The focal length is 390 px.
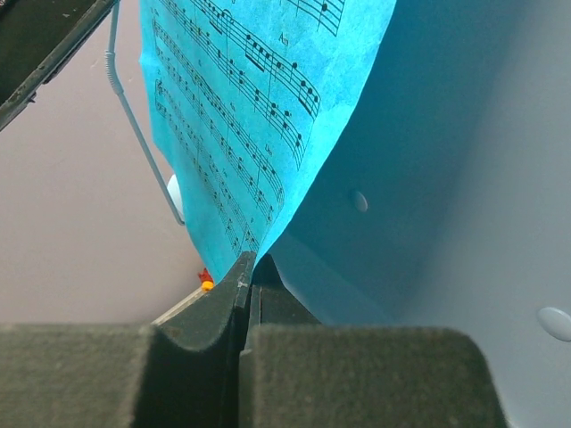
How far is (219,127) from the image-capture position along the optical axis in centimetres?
15.4

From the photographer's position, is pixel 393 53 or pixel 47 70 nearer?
pixel 393 53

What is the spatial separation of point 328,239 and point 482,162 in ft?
0.28

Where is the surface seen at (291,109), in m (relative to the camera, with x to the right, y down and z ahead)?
(0.001, -0.029, 0.108)

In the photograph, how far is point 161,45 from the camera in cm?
18.3

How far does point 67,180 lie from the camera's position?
1.840ft

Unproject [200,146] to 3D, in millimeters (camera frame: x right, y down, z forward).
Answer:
(-40, -32, 180)

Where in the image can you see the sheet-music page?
(242, 108)

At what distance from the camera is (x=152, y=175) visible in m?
0.64

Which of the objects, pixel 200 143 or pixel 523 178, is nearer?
pixel 523 178

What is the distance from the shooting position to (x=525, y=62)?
7.0cm

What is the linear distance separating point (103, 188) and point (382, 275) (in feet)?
1.85

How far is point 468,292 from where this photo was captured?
0.352ft

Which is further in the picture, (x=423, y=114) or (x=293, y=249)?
(x=293, y=249)

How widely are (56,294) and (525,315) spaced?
70.9cm

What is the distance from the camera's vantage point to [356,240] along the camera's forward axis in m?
0.15

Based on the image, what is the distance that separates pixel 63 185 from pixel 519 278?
1.997 ft

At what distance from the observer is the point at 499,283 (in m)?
0.10
